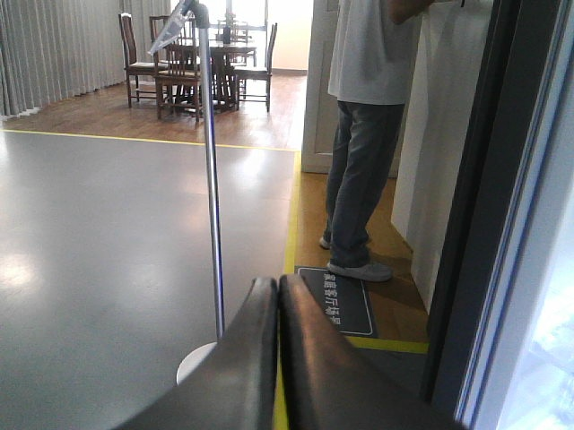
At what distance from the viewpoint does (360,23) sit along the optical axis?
1546 mm

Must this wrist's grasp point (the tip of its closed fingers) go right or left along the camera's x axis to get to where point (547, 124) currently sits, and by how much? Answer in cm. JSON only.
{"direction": "right", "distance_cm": 24.8}

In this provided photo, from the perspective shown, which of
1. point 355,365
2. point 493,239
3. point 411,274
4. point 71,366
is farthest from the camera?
point 411,274

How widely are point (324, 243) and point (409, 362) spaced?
2.566ft

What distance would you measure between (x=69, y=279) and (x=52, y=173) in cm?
148.8

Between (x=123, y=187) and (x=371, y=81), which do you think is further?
(x=123, y=187)

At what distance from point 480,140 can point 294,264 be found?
1574mm

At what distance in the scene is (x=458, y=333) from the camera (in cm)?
53.3

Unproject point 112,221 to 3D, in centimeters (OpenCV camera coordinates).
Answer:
(-87.7, 14.2, 236.7)

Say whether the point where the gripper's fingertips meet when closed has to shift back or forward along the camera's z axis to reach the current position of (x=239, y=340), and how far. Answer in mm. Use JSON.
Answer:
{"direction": "back", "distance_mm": 37}

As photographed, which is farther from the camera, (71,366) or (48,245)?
(48,245)

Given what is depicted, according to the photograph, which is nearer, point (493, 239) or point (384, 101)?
point (493, 239)

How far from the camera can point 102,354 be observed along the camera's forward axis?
145.9 centimetres

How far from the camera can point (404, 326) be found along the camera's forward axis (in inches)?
64.06

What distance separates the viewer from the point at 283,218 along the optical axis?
2.481 metres

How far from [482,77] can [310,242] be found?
5.779 ft

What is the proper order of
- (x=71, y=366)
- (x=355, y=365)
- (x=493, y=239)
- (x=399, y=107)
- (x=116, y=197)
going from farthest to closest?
(x=116, y=197) > (x=399, y=107) > (x=71, y=366) > (x=493, y=239) > (x=355, y=365)

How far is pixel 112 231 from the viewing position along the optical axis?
7.429 feet

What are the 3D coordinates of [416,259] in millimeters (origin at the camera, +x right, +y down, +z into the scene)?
(592, 273, 1889)

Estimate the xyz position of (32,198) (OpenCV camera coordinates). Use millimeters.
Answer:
(-1453, 19, 2650)

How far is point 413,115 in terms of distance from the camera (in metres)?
1.953

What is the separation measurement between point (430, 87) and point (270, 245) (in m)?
1.019

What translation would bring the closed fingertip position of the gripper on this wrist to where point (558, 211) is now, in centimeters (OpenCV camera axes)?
(27.2, -1.4, 31.3)

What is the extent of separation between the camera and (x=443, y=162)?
1614 mm

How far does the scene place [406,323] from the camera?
5.394ft

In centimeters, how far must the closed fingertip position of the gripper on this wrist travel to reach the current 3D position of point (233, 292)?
173.0

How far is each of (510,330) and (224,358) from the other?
510mm
